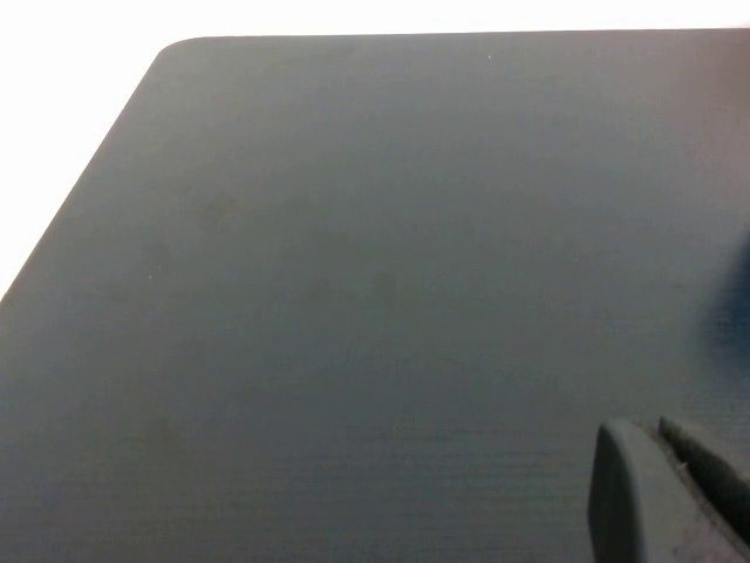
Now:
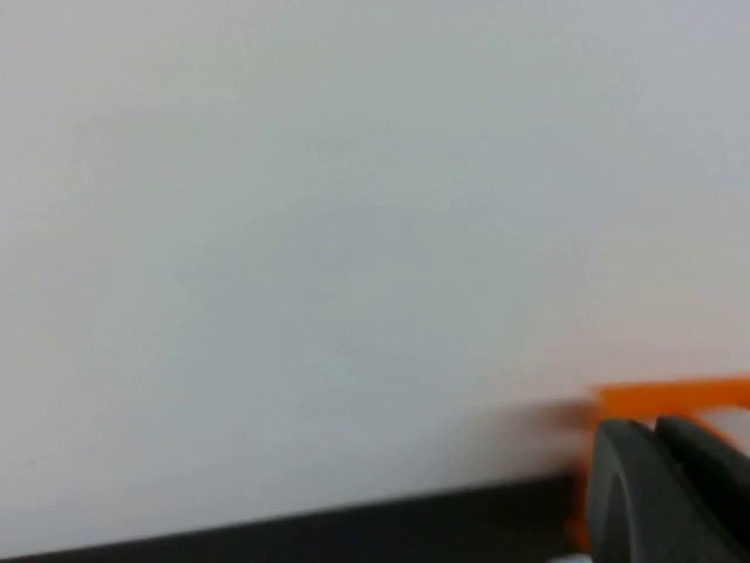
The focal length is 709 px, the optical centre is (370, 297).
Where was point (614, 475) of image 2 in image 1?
on the gripper
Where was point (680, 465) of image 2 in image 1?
on the gripper
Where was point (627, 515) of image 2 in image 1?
on the gripper
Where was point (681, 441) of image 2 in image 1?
on the gripper
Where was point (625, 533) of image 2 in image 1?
on the gripper
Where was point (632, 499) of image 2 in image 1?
on the gripper
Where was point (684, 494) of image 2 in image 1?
on the gripper
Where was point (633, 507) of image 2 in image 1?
on the gripper
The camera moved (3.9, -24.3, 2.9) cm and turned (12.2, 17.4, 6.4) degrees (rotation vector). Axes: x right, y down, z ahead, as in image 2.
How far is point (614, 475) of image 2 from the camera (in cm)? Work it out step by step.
Match in image 1: it moves with the camera, so can't triangulate
Depth ≈ 9.1 cm
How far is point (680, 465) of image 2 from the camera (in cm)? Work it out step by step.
Match in image 1: it moves with the camera, so can't triangulate
Depth ≈ 9.3 cm
